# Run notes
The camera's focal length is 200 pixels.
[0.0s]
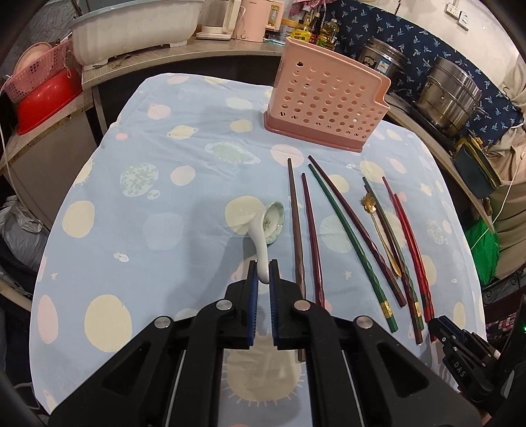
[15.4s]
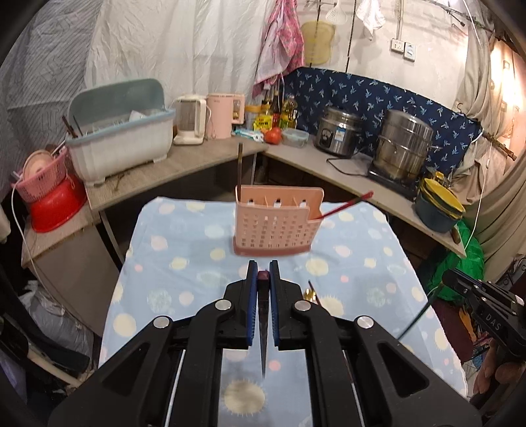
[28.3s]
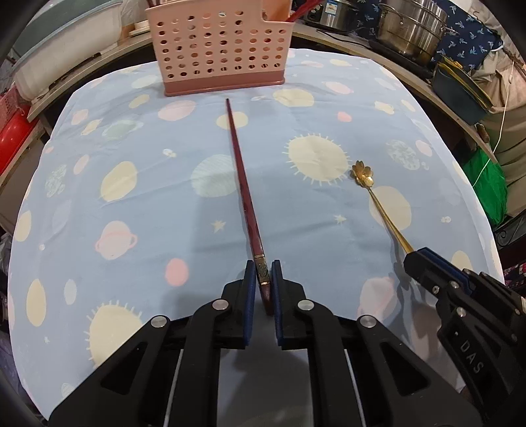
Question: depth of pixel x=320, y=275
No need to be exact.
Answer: 13 centimeters

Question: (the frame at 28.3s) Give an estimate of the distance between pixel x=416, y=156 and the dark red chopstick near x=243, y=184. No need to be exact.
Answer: 22 centimeters

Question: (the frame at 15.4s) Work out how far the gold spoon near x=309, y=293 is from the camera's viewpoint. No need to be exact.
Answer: 38 centimeters

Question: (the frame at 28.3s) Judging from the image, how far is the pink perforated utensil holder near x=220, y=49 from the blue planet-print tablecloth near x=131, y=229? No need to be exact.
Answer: 23 centimeters

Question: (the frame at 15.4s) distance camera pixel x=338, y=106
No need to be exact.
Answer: 116 centimeters

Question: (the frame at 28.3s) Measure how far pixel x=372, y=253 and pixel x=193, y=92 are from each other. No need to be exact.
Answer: 29 centimeters

